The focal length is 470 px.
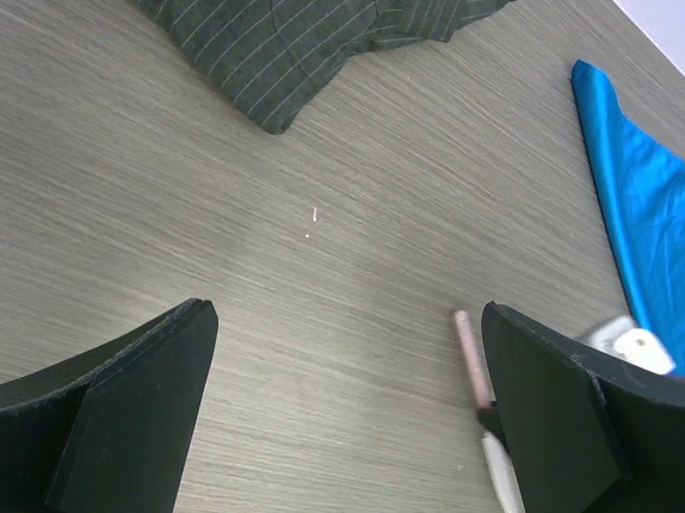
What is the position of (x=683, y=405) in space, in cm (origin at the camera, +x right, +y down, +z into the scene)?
(4.7, 2.1, 6.3)

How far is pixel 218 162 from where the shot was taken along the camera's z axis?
33.3 cm

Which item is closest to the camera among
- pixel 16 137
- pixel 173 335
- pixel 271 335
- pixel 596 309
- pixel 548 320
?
pixel 173 335

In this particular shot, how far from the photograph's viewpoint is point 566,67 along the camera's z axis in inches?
18.72

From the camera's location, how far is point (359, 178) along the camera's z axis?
38.0 cm

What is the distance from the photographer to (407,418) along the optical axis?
408mm

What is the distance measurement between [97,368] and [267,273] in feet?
0.86

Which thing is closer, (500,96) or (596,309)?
(500,96)

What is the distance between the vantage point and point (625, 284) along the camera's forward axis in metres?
0.53

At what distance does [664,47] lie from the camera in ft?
1.77

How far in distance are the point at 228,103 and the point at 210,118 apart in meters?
0.02

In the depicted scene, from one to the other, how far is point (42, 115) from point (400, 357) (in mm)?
312

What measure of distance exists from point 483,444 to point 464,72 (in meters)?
0.35

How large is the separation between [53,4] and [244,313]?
8.98 inches

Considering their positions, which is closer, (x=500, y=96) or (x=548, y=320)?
(x=500, y=96)

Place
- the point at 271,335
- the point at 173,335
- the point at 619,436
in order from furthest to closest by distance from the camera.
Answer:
the point at 271,335, the point at 173,335, the point at 619,436

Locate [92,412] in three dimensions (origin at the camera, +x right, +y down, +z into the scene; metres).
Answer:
(-0.043, 0.027, 0.081)

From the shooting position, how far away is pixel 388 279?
0.40 m

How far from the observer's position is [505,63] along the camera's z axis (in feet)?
1.45

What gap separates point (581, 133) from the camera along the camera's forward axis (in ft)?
1.61

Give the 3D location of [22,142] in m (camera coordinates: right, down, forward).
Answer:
(-0.192, -0.068, 0.284)

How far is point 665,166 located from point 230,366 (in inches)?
21.62
